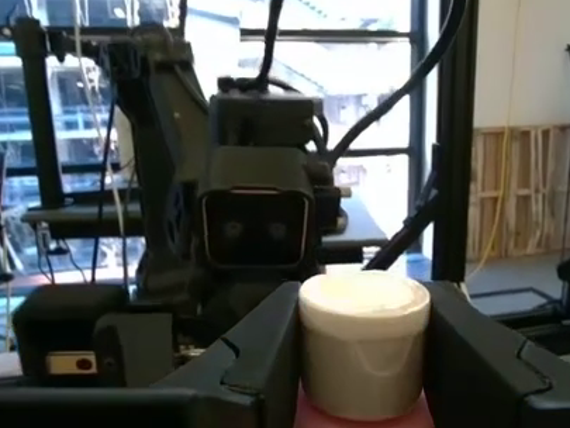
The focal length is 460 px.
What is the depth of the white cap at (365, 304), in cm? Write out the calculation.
True size: about 2.6 cm
Opposite edges: (300, 308), (430, 302)
Size in the image = sqrt((430 - 300)^2 + (308 - 302)^2) = 130 px
Distance = focal length * true size / size in the image = 460 * 2.6 / 130 = 9.2 cm
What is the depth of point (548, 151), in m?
3.38
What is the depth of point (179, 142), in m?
0.36
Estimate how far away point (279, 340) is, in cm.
7.4
